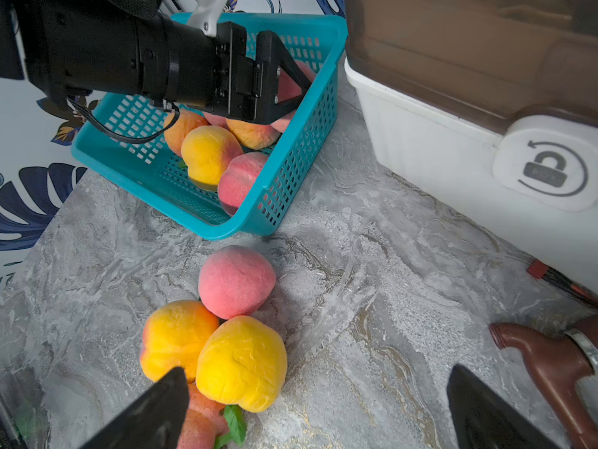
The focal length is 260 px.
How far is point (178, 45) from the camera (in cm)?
21.8
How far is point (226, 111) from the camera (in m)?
0.25
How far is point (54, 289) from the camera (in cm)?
44.6
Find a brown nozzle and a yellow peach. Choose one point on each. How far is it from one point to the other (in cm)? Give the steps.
Brown nozzle: at (558, 360), depth ≈ 19.6 cm
Yellow peach: at (210, 148), depth ≈ 33.3 cm
Difference across the image ≈ 36.6 cm
Depth difference = 33.3 − 19.6 = 13.7 cm
Total distance = √(difference across the image² + depth difference²) = √(36.6² + 13.7²) = 39.1 cm
